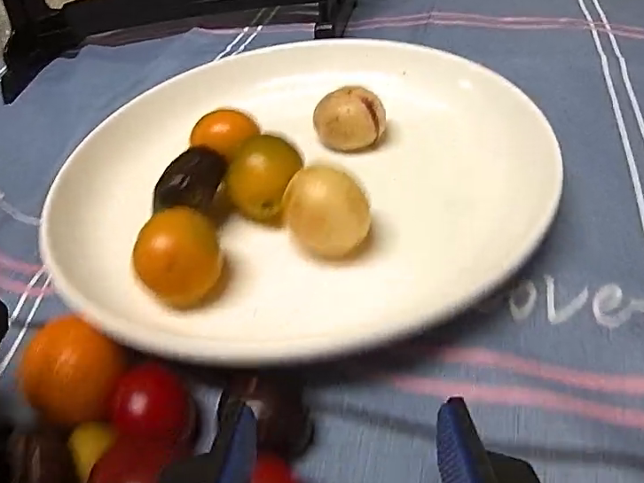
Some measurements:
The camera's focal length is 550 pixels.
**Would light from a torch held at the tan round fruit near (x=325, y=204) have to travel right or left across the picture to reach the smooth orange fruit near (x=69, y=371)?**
left

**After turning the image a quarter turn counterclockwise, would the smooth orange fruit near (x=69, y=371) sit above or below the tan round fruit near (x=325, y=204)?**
below

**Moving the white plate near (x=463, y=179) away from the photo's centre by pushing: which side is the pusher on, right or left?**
left

